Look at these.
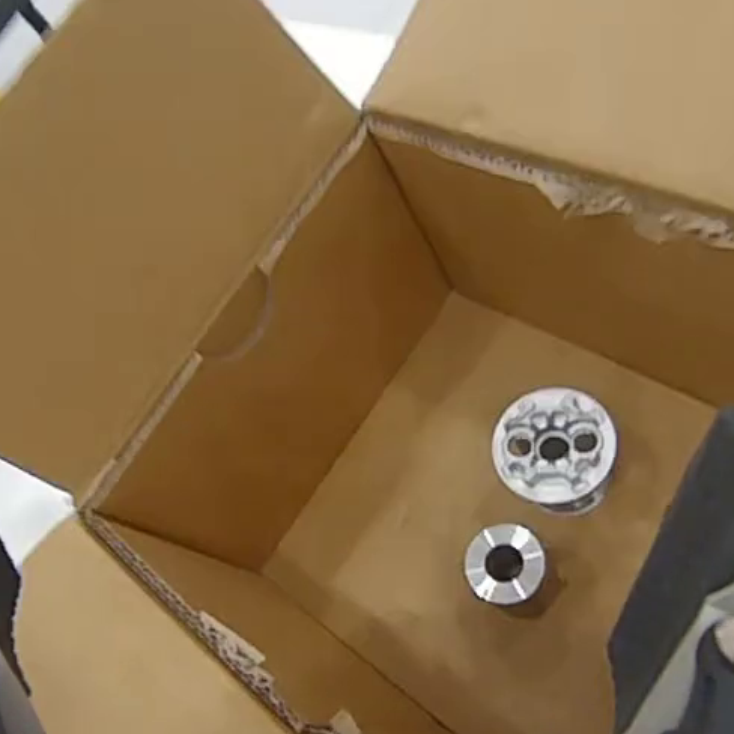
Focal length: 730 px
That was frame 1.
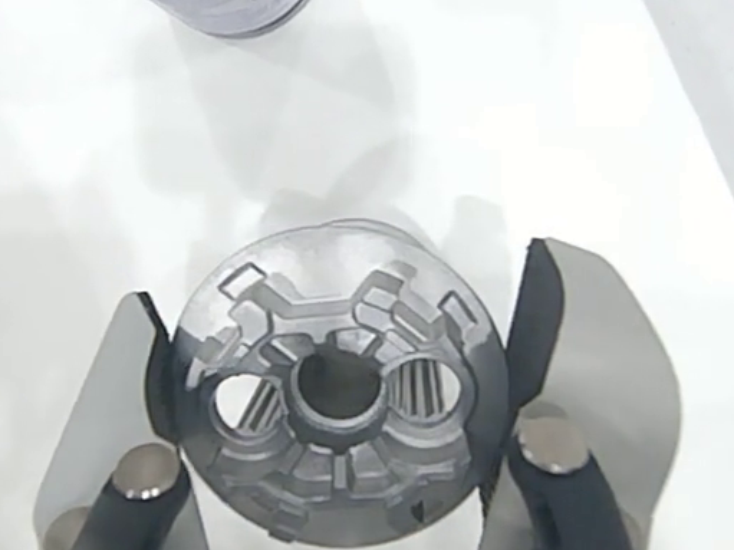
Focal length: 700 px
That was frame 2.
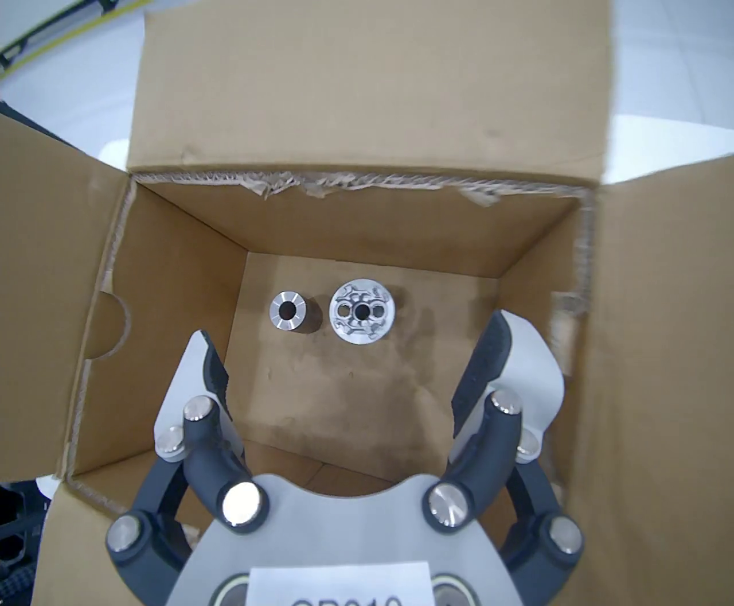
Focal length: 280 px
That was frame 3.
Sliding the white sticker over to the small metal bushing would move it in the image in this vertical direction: up.
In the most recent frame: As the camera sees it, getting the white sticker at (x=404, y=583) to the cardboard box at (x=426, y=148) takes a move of 3cm to the right, 14cm up and 10cm forward.
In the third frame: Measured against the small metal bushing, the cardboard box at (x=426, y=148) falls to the right in the image.
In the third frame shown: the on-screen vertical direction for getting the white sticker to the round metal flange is up
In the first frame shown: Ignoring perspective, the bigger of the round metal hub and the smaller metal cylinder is the round metal hub.
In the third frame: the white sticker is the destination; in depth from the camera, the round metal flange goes closer
